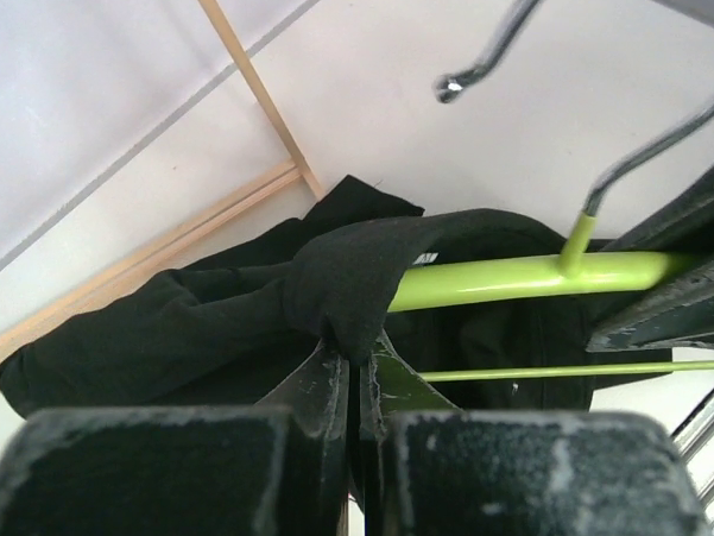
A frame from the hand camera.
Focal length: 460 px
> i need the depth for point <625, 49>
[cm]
around 56.1 cm
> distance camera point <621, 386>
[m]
around 0.427 m
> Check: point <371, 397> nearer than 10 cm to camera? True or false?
true
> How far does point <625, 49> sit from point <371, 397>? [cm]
around 64.9 cm
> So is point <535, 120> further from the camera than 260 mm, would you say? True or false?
true
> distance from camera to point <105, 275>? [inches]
around 22.6 in
